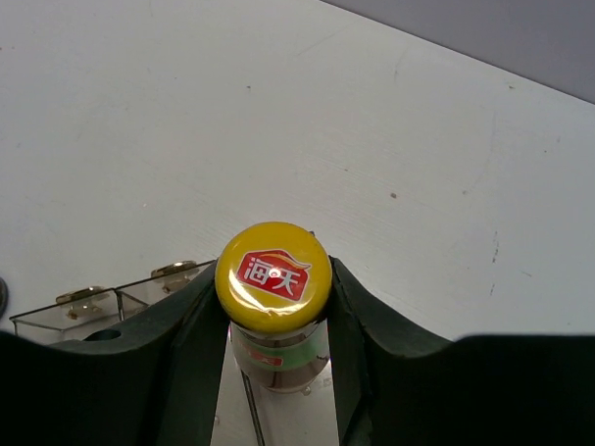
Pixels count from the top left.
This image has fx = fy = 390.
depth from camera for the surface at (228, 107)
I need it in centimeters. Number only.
43.4
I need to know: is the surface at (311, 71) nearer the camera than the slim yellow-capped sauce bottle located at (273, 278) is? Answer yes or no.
No.
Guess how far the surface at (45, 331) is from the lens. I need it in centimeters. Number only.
33.9
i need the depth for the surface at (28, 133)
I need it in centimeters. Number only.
42.0
